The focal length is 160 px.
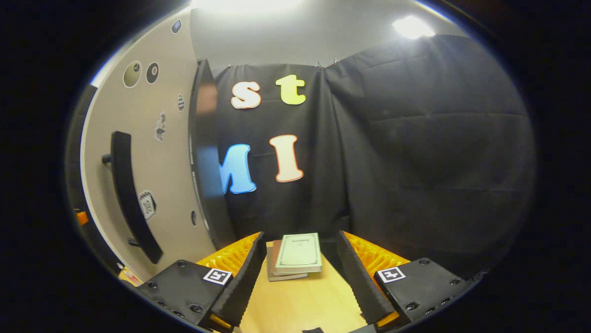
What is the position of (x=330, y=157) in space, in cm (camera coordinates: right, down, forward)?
(20.9, -6.0, 91.5)

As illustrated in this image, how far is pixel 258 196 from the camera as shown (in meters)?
0.81

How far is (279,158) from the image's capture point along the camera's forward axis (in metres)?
0.86

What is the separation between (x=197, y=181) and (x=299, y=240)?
1.578 feet

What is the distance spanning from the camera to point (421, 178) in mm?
527

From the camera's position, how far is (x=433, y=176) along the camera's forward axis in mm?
479

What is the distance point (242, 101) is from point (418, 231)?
1.22 metres

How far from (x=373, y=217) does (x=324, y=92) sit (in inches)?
37.47

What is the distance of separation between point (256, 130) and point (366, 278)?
85.9cm

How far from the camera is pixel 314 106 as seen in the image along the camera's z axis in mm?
951

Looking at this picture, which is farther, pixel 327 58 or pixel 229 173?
pixel 327 58

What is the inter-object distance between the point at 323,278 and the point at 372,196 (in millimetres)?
525

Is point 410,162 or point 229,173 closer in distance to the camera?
point 410,162

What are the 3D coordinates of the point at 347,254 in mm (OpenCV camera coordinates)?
(43, 84, 107)

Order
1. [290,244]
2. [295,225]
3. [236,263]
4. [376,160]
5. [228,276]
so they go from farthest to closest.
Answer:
[295,225]
[376,160]
[290,244]
[236,263]
[228,276]

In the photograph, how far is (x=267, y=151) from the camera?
84.0 centimetres

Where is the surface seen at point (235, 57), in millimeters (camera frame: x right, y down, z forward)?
(-449, -904, 808)

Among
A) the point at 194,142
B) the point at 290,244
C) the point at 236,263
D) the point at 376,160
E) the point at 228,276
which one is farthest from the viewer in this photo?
the point at 376,160

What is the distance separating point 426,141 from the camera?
19.69 inches

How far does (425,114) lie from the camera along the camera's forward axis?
48.3cm

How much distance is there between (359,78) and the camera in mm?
756

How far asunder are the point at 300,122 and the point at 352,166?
431 millimetres

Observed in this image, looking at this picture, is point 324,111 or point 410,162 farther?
point 324,111
